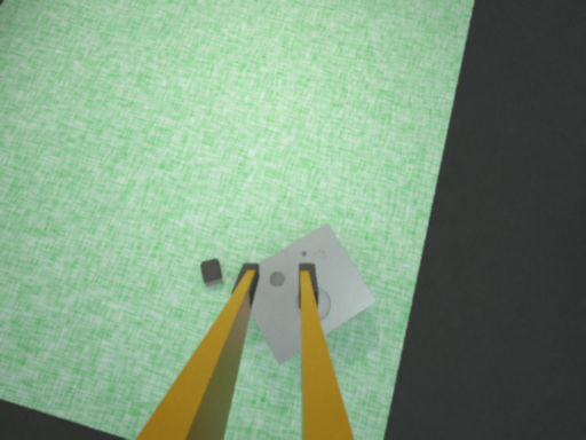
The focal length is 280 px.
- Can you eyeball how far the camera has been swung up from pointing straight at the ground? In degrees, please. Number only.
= 11
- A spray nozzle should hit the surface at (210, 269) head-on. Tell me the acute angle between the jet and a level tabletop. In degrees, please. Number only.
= 90
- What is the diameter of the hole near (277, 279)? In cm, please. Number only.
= 2.2
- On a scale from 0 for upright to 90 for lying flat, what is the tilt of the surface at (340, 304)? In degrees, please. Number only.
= 90
